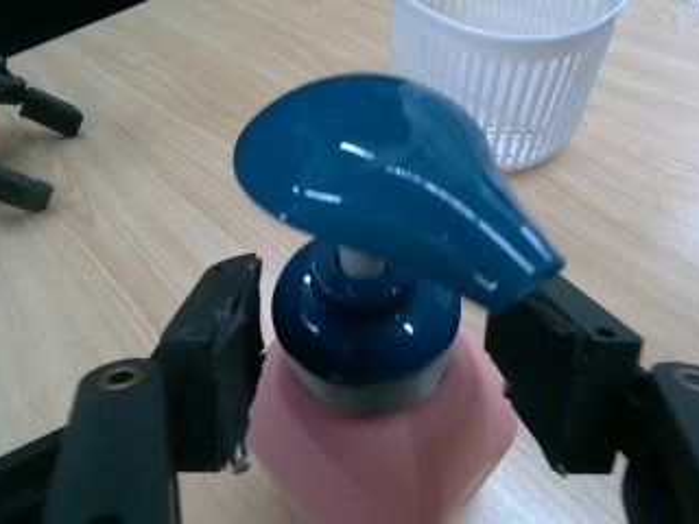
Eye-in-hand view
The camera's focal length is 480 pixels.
- For the log: distance between the spot at pixel (112, 184) and the basket seen at (505, 75)? I need it in inches. Just the number.
= 10.3
- How far from the camera would you say the spot at pixel (232, 402) is? I need it in inches. Just the number.
= 3.1
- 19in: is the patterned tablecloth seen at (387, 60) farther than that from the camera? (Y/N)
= not in view
